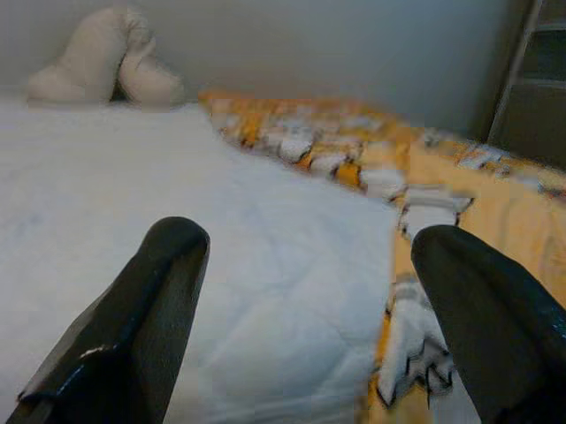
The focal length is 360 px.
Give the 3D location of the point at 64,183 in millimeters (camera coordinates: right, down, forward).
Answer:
(-365, -49, 587)

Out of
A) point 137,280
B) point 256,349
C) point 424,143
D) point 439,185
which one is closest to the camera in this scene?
point 137,280

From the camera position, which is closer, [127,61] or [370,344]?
[370,344]

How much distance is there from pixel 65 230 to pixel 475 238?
0.495 metres

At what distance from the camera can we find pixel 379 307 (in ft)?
1.310

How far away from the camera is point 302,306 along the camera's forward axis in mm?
387

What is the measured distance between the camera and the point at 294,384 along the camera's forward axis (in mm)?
351

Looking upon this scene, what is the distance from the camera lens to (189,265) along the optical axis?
88 mm

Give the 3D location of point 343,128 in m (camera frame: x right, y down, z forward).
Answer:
(0.177, -0.263, 1.123)

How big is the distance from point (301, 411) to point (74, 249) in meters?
0.314

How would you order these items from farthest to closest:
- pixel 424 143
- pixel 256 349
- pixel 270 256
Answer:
pixel 424 143
pixel 270 256
pixel 256 349

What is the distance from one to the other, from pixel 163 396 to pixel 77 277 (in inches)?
14.35

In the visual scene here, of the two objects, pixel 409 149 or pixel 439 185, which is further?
pixel 409 149

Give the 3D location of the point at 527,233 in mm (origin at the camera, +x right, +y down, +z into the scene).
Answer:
(318, 27, 474)

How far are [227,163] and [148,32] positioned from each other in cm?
72.5

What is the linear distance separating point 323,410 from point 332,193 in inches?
14.52

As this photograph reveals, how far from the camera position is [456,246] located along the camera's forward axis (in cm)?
8.6

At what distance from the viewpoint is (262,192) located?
24.67 inches

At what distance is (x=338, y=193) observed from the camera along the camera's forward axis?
650 mm

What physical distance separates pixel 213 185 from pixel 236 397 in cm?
38.1

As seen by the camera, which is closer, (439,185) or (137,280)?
(137,280)

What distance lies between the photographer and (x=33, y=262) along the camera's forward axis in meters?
0.394

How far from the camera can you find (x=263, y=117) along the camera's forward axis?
117.1cm
